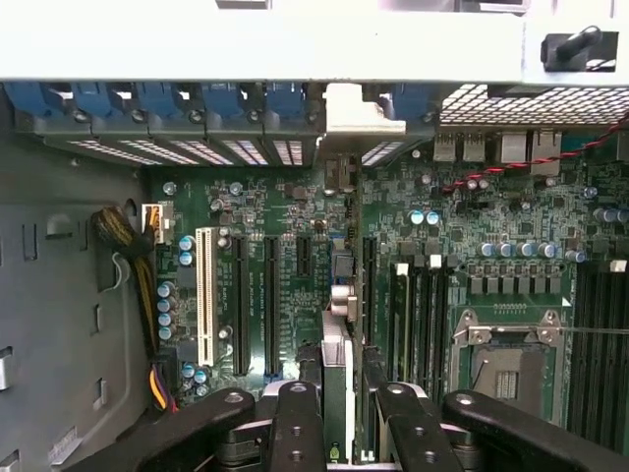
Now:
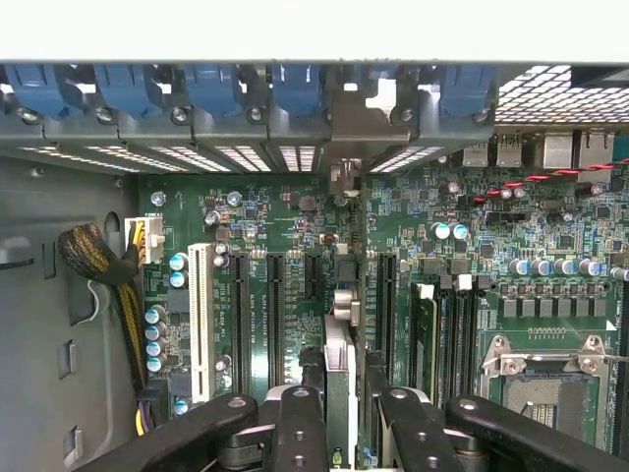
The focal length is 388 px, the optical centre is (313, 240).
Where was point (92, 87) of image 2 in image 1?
[129, 94]
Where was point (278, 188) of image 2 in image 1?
[274, 179]
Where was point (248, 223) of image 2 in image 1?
[247, 210]
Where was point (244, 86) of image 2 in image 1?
[245, 94]
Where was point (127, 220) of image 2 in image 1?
[144, 206]
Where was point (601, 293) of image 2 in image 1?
[558, 273]
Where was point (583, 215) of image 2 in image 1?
[541, 205]
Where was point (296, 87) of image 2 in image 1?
[284, 95]
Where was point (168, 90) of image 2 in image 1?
[187, 97]
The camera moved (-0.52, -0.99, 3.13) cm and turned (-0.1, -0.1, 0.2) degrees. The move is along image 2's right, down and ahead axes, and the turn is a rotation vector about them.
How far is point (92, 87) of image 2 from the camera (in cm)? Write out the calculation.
Match in image 1: (129, 94)
Lens distortion: small
Corrected for the turn = (129, 94) rotated by (0.1, 0.1, -0.2) degrees = (129, 94)
Disparity in x = 129 - 92 = 37 px
Pixels from centre = 129 - 313 = -184 px
Depth = (focal length × move right - pixels from centre × move ahead) / disparity = (388 × (-0.52) - (-184) × 3.13) / 37 = (-201.76 - (-575.92)) / 37 = 374.16 / 37 = 10.1 cm
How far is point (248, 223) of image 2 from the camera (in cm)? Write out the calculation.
Match in image 1: (247, 210)
Lens distortion: small
Corrected for the turn = (247, 210) rotated by (0.1, 0.1, -0.2) degrees = (248, 210)
Disparity in y = 210 - 223 = -13 px
Pixels from centre = 210 - 240 = -30 px
Depth = (focal length × move down - pixels from centre × move ahead) / disparity = (388 × (-0.99) - (-30) × 3.13) / (-13) = (-384.12 - (-93.9)) / (-13) = -290.22 / (-13) = 22.3 cm
